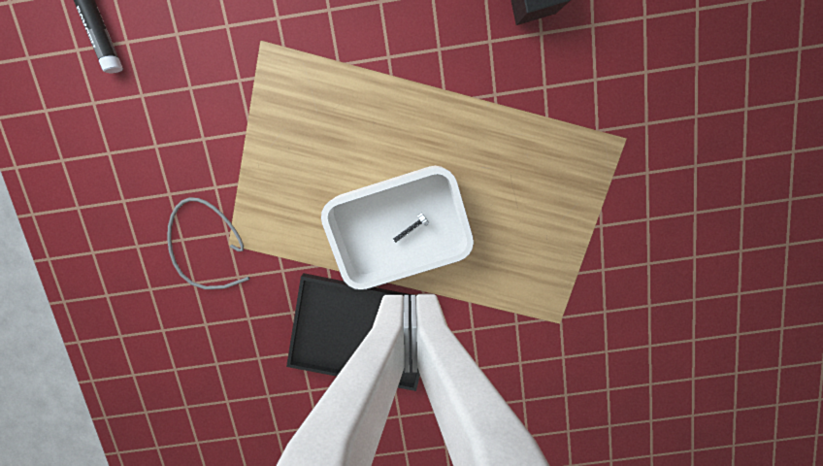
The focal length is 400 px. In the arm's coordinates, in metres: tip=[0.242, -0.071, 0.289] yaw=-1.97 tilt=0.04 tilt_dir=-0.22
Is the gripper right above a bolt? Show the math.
Bolt: at (412, 227)
Going straight down, the gripper lands at: (410, 208)
Error right in the picture: about 0.002 m
Error up in the picture: about -0.019 m
Picture right, in the arm's axes = (cos(yaw), sin(yaw)) = (cos(-1.97), sin(-1.97)) = (-0.389, -0.921)
Picture up, in the arm's axes = (-sin(yaw), cos(yaw)) = (0.921, -0.389)
Move = error right * picture right + error up * picture up = 0.002 * (-0.389, -0.921) + (-0.019) * (0.921, -0.389) = (-0.018, 0.006) m
Goal = tip + move = (0.242, -0.071) + (-0.018, 0.006) = (0.224, -0.065) m
Distance to move = sqrt((-0.018)^2 + 0.006^2) = 0.019 m
Lined up (within 0.02 m)? 0.019 < 0.02, so yes
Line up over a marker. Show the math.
Marker: at (98, 35)
Going straight down, the gripper lands at: (410, 208)
Error right in the picture: about -0.285 m
Error up in the picture: about 0.165 m
Picture right, in the arm's axes = (cos(yaw), sin(yaw)) = (cos(-1.97), sin(-1.97)) = (-0.389, -0.921)
Picture up, in the arm's axes = (-sin(yaw), cos(yaw)) = (0.921, -0.389)
Move = error right * picture right + error up * picture up = -0.285 * (-0.389, -0.921) + 0.165 * (0.921, -0.389) = (0.263, 0.198) m
Goal = tip + move = (0.242, -0.071) + (0.263, 0.198) = (0.505, 0.127) m
Distance to move = sqrt(0.263^2 + 0.198^2) = 0.329 m
Lined up to begin with (within 0.02 m)? 0.329 >= 0.02, so no
